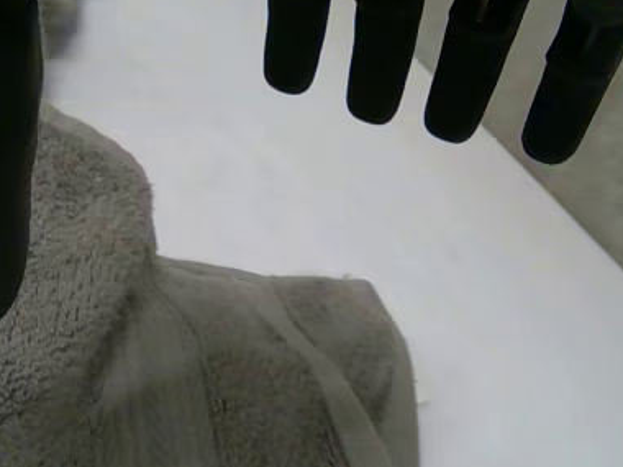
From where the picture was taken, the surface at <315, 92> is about 53.1cm away.
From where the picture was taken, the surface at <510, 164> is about 67.0cm away.
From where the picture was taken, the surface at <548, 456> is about 34.7cm away.
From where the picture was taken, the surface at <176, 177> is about 35.8cm away.
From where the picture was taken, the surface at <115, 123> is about 36.5cm away.
